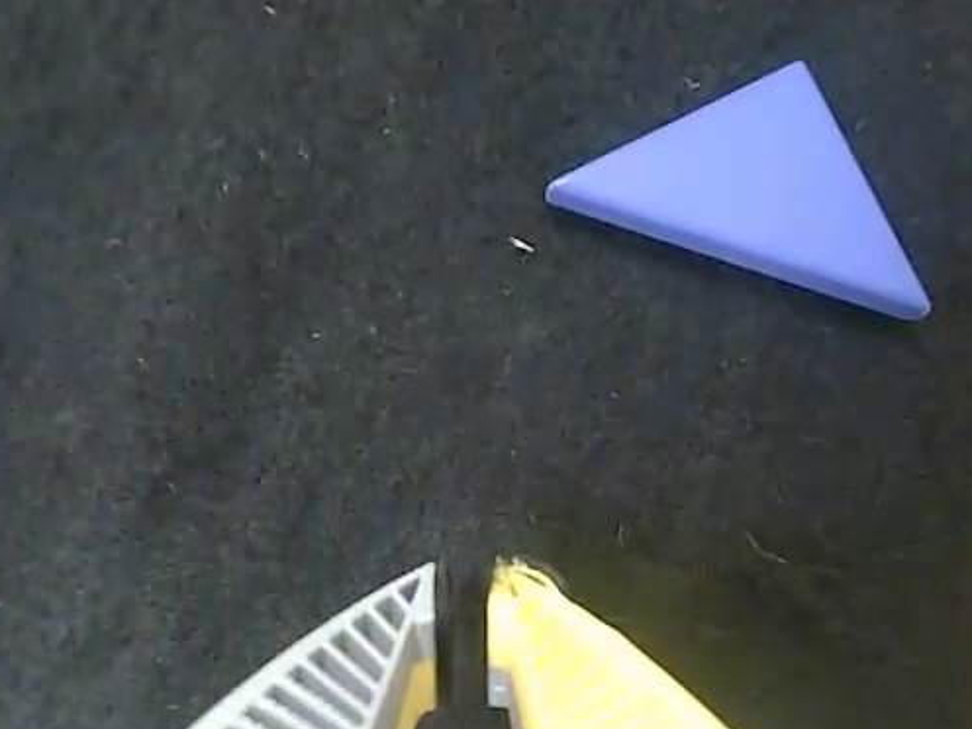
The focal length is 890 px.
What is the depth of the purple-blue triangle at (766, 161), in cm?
14.3
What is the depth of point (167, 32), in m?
0.15
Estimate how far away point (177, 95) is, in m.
0.15
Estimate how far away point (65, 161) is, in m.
0.15
